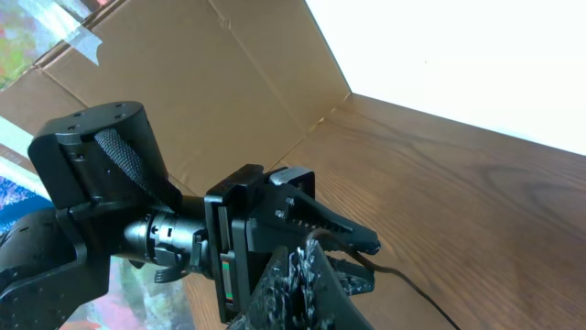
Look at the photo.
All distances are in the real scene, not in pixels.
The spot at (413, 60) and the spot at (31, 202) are 0.958m apart.
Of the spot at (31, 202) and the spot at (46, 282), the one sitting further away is the spot at (31, 202).
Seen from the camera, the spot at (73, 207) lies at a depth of 0.196m.
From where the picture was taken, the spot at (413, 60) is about 0.682m away.
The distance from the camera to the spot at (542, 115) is 0.524m.
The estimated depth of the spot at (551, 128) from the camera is 0.527m.
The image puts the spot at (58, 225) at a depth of 0.211m.
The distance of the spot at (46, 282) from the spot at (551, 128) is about 0.722m.
